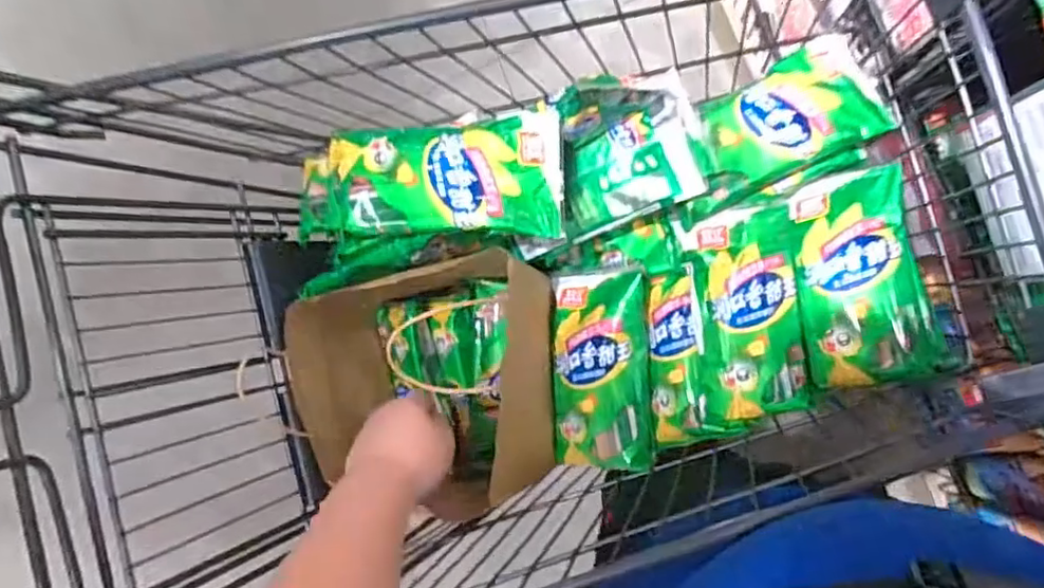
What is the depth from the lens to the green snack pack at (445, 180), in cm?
58.1
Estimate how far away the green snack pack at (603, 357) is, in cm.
65.9
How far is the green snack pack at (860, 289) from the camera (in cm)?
60.7
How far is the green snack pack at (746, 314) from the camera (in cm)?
61.7
